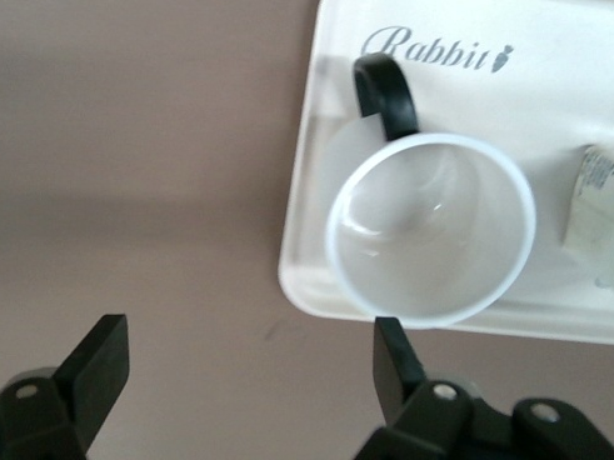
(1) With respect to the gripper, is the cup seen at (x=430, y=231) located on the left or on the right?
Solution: Right.
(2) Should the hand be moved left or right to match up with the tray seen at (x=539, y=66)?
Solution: Right.
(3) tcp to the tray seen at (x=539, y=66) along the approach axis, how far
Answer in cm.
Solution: 13 centimeters.
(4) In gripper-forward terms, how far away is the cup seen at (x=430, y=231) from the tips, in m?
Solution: 0.14 meters.
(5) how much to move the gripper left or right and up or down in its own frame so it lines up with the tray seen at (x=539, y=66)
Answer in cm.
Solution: Right by 16 centimeters, then up by 11 centimeters.
